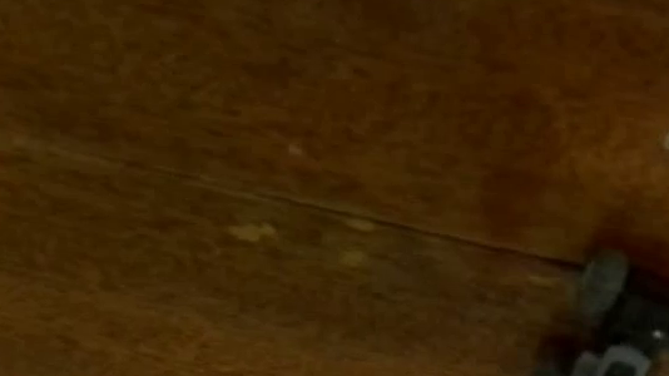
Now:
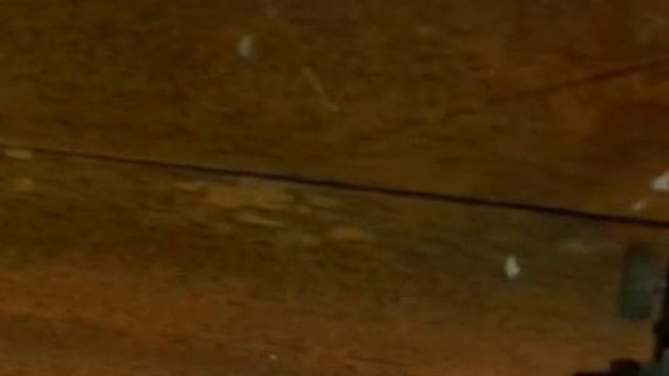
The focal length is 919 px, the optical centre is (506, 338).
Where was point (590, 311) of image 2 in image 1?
out of view
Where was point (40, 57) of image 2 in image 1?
[428, 124]
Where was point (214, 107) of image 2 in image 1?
[608, 200]
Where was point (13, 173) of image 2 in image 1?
[346, 245]
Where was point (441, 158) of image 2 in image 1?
out of view
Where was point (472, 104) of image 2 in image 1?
out of view
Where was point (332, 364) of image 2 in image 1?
out of view
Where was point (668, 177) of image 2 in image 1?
out of view
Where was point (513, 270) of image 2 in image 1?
out of view
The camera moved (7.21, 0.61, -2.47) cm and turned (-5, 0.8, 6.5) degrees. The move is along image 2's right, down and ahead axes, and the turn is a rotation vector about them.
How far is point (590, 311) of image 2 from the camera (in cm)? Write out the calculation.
Same point in image 1: out of view, so can't triangulate
Estimated depth ~ 21.8 cm
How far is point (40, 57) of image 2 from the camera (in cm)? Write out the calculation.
Same point in image 1: (428, 124)
Lens distortion: small
With the camera's turn undone = (428, 124) rotated by (5, -0.8, -6.5) degrees = (384, 49)
Shift in x = 384 - 40 = 344 px
Pixels from centre = 384 - 506 = -122 px
Depth = (focal length * move right - pixels from centre * move ahead) / shift = (919 * 7.21 - (-122) * (-2.47)) / 344 = (6625.99 - 301.34) / 344 = 6324.65 / 344 = 18.4 cm
